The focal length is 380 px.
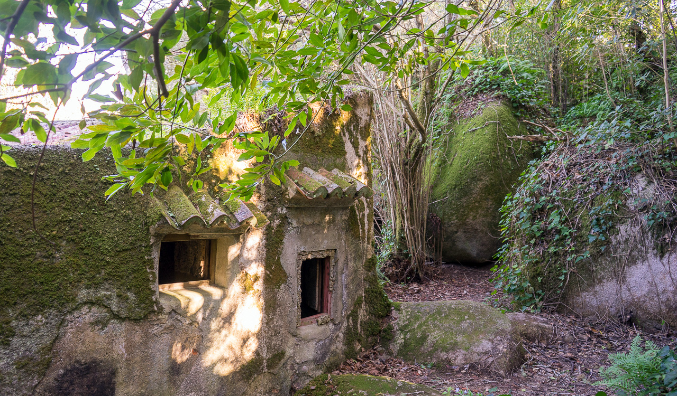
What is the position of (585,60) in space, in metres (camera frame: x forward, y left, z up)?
(7.47, -4.86, 2.70)

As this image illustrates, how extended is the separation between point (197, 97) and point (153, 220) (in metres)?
4.93

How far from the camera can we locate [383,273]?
7.57 metres

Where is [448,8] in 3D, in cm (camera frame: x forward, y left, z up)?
(200, -58, 100)

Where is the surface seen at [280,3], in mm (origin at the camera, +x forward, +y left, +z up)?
(1640, 250, 841)

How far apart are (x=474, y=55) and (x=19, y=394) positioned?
10.3 m

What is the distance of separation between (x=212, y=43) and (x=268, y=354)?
11.1 feet

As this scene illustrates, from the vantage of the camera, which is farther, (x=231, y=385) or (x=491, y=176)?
(x=491, y=176)

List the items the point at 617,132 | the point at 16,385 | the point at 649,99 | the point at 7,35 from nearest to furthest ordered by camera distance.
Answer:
1. the point at 7,35
2. the point at 16,385
3. the point at 617,132
4. the point at 649,99

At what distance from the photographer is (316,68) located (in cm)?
205

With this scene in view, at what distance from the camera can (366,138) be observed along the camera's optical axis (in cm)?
510

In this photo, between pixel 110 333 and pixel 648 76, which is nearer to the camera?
pixel 110 333

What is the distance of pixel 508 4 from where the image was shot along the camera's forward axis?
25.9 ft

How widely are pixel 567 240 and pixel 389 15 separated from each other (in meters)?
4.53

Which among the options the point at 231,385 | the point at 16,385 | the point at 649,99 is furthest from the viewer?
the point at 649,99

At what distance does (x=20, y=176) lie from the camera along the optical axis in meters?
2.66

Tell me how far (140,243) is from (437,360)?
351 cm

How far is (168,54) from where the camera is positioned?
135 centimetres

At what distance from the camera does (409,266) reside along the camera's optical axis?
7527 millimetres

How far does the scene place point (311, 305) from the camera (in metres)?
4.87

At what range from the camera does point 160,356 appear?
3.14 m

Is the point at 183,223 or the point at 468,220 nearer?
the point at 183,223

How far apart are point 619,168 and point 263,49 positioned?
495cm
